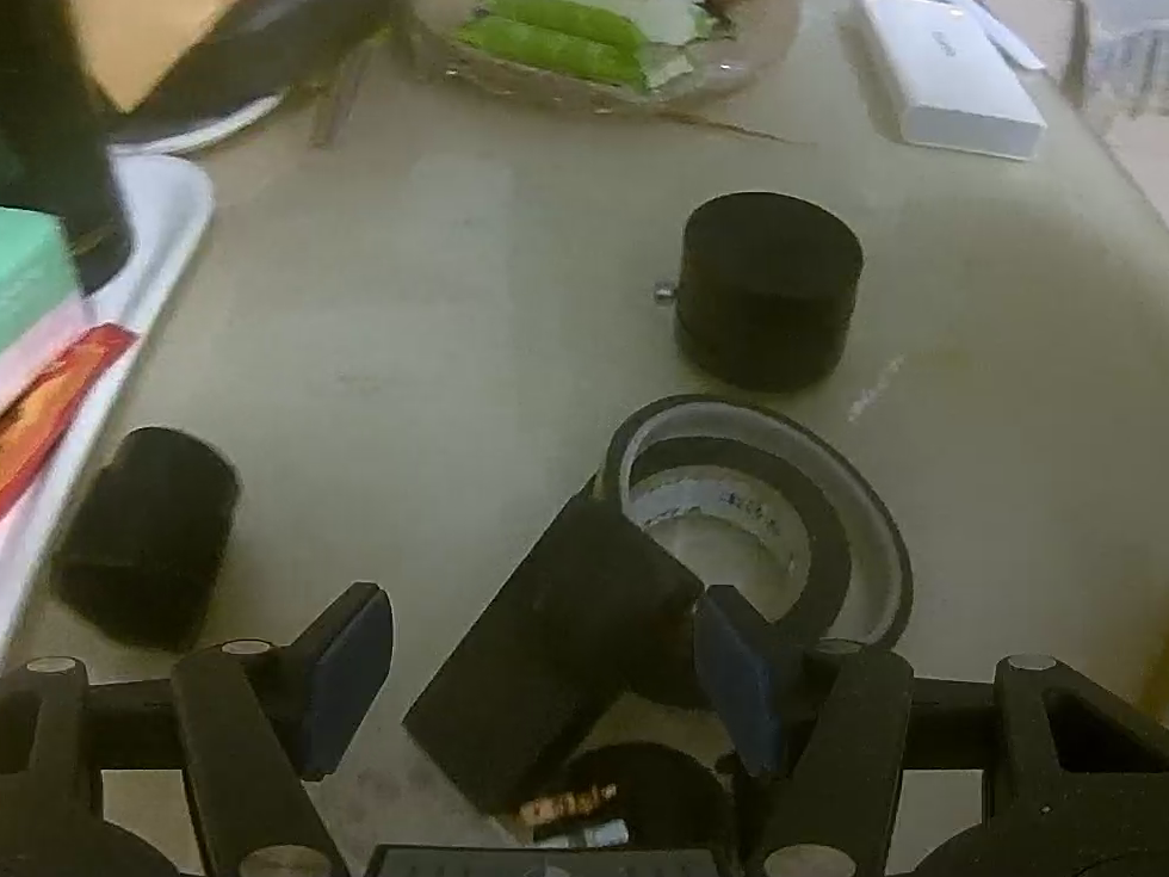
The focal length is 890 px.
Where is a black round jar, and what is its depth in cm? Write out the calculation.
Pixel: (771, 290)
Edges: (677, 275), (853, 310)
Size in pixels = sqrt((853 - 677)**2 + (310 - 275)**2) = 179 px
Physical size ~ 5.5 cm
Distance = focal length * physical size / size in pixels = 890 * 5.5 / 179 = 27.3 cm
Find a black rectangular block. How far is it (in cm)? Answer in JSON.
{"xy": [554, 658], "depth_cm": 17.7}
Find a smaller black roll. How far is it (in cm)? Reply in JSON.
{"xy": [148, 532], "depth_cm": 19.7}
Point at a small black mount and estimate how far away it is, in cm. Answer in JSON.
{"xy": [625, 789], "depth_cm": 17.1}
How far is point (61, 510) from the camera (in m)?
0.226
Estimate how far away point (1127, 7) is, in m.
1.063
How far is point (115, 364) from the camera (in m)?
0.261
